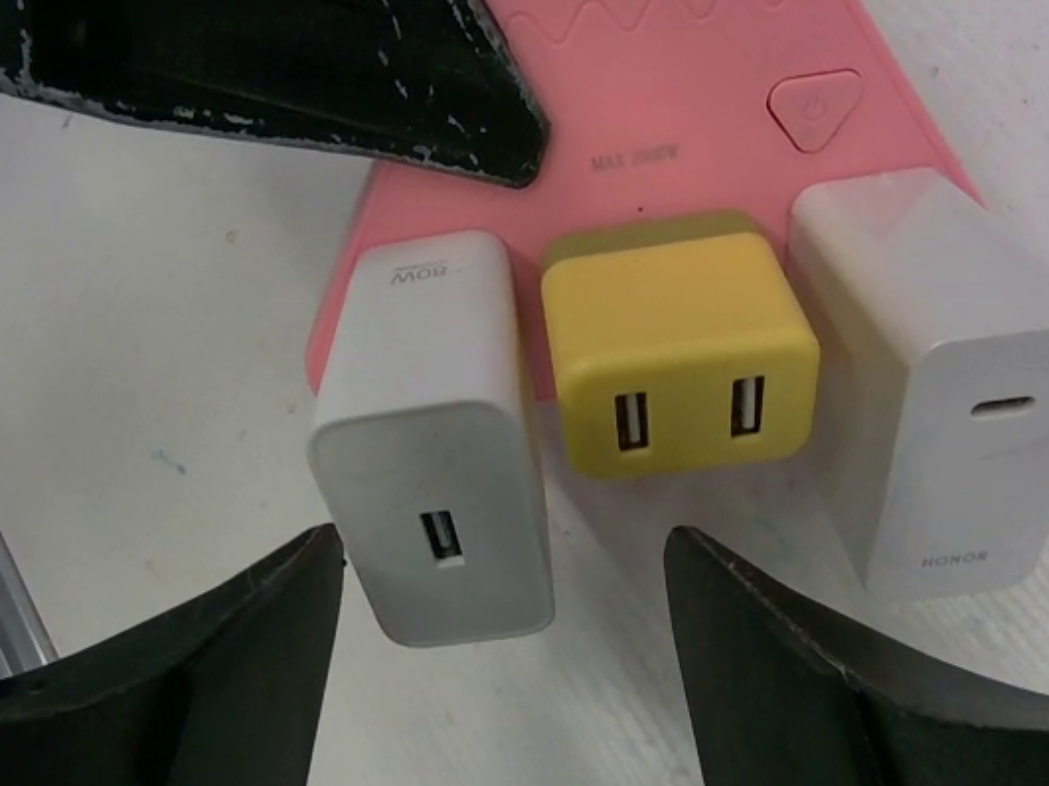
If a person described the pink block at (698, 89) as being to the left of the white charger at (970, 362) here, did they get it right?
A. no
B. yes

B

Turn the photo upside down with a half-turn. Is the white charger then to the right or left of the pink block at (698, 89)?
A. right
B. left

B

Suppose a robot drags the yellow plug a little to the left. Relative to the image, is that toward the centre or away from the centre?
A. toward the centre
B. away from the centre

A

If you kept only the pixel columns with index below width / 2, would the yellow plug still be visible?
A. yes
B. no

B

